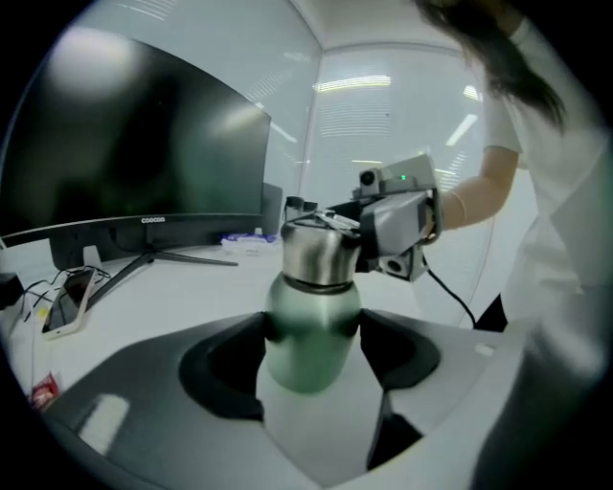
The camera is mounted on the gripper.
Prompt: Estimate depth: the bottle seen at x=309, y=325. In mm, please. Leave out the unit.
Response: 63

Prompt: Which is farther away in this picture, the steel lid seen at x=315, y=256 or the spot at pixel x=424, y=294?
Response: spot at pixel x=424, y=294

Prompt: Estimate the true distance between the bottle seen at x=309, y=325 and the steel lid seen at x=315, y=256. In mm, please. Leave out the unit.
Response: 34

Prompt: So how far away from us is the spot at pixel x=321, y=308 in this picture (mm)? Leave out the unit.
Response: 65

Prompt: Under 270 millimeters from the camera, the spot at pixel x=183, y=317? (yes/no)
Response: yes

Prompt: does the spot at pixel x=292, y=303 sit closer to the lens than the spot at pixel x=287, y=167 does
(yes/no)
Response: yes

